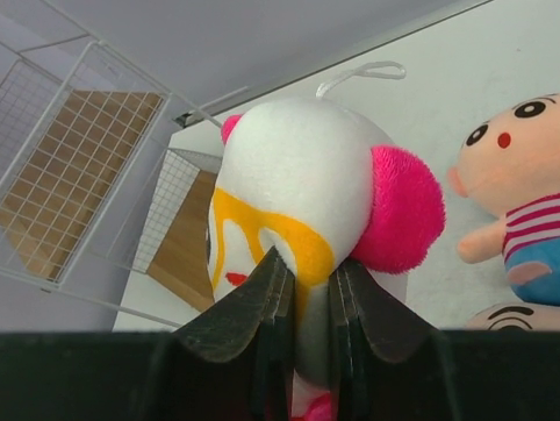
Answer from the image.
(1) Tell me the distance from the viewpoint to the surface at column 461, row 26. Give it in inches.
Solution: Looks like 21.2 in.
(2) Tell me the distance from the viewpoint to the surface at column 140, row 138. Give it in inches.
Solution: Looks like 16.0 in.
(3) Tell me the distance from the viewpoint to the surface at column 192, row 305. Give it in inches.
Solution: Looks like 25.3 in.
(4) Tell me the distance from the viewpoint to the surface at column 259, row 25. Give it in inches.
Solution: Looks like 27.1 in.
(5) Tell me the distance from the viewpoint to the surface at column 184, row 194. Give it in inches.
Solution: Looks like 31.0 in.
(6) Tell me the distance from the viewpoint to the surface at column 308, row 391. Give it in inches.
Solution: Looks like 4.9 in.
